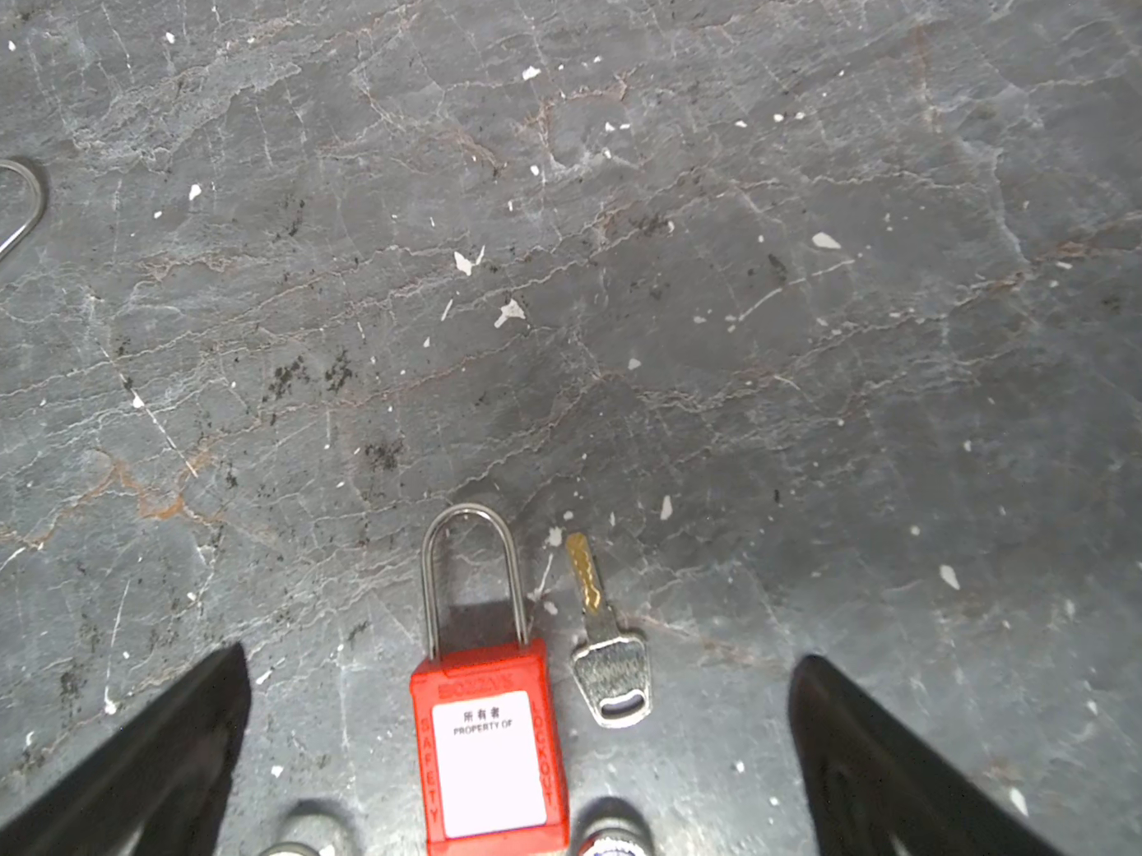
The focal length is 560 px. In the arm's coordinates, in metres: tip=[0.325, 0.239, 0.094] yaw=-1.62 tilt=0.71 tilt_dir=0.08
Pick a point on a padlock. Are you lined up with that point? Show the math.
Padlock: at (495, 796)
Where the gripper would land if lowered straight down: (542, 596)
Gap right in the picture ≈ -0.013 m
Gap up in the picture ≈ -0.045 m
Picture right, in the arm's axes = (cos(yaw), sin(yaw)) = (cos(-1.62), sin(-1.62)) = (-0.049, -0.999)
Picture up, in the arm's axes = (-sin(yaw), cos(yaw)) = (0.999, -0.049)
Move = gap right × picture right + gap up × picture up = -0.013 × (-0.049, -0.999) + (-0.045) × (0.999, -0.049) = (-0.044, 0.015) m
New position = tip + move = (0.325, 0.239) + (-0.044, 0.015) = (0.281, 0.254) m
Distance to move = √((-0.044)² + 0.015²) = 0.046 m
Lined up (within 0.02 m)? 0.046 ≥ 0.02, so no
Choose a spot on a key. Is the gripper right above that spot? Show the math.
Key: at (610, 662)
Where the gripper would land if lowered straight down: (542, 596)
Gap right in the picture ≈ 0.021 m
Gap up in the picture ≈ -0.017 m
Picture right, in the arm's axes = (cos(yaw), sin(yaw)) = (cos(-1.62), sin(-1.62)) = (-0.049, -0.999)
Picture up, in the arm's axes = (-sin(yaw), cos(yaw)) = (0.999, -0.049)
Move = gap right × picture right + gap up × picture up = 0.021 × (-0.049, -0.999) + (-0.017) × (0.999, -0.049) = (-0.018, -0.020) m
New position = tip + move = (0.325, 0.239) + (-0.018, -0.020) = (0.307, 0.219) m
Distance to move = √((-0.018)² + (-0.020)²) = 0.027 m
Lined up (within 0.02 m)? 0.027 ≥ 0.02, so no
